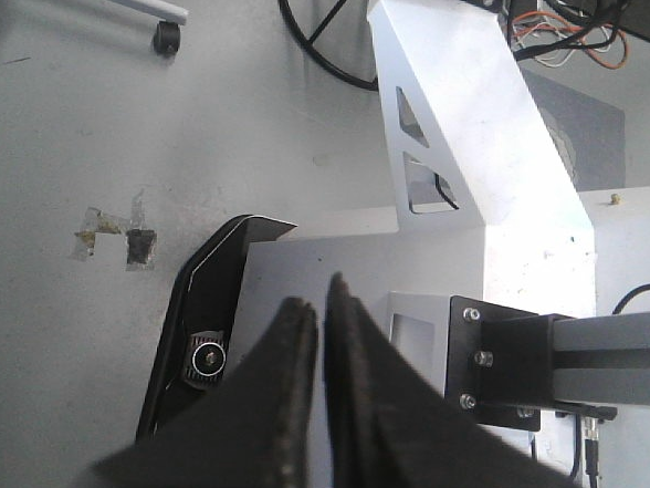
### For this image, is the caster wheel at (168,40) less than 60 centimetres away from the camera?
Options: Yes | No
No

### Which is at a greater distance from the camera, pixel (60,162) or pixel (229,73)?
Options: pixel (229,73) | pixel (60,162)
pixel (229,73)

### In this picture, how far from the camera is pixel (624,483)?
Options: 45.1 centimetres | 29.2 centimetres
45.1 centimetres

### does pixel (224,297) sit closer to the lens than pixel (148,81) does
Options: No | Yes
Yes

